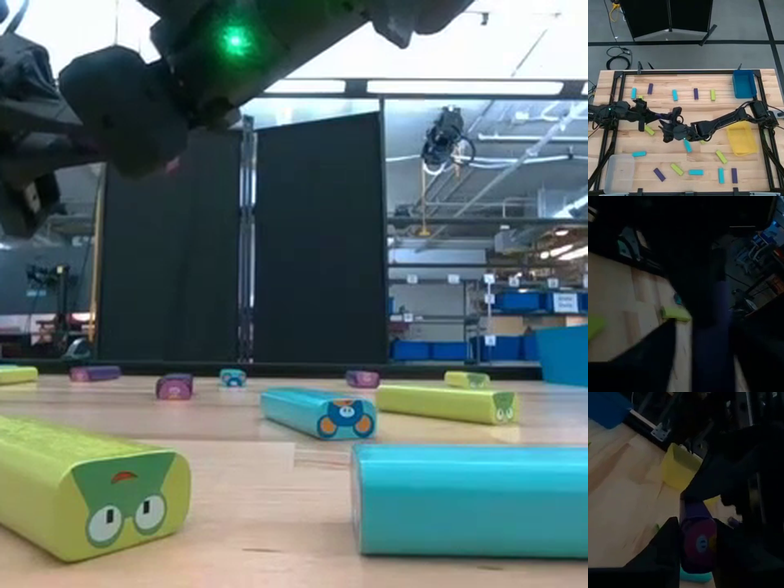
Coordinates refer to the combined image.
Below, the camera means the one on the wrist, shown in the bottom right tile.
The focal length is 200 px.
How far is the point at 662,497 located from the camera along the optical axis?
0.467m

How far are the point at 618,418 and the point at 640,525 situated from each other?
0.361 meters

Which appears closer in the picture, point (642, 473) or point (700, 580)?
point (700, 580)

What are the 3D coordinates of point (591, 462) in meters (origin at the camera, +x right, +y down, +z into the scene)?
(-0.194, -0.057, 0.397)

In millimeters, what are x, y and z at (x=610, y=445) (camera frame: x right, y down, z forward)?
(-192, -114, 493)

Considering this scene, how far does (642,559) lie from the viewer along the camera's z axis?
6.2 cm

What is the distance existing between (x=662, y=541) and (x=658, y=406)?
303.3 cm

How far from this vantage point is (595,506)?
1.047 ft

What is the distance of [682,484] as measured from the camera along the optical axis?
1.733 ft

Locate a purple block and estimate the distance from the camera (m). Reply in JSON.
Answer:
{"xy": [699, 541], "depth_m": 0.084}

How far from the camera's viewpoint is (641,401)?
2820mm

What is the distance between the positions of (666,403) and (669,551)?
111.81 inches

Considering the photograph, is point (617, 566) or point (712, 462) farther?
point (617, 566)

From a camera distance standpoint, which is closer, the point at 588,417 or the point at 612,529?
the point at 612,529

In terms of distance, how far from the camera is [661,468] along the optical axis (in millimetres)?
560

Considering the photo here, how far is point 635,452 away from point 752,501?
0.442 metres

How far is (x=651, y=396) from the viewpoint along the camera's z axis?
2727 mm

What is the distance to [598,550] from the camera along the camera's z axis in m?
0.266
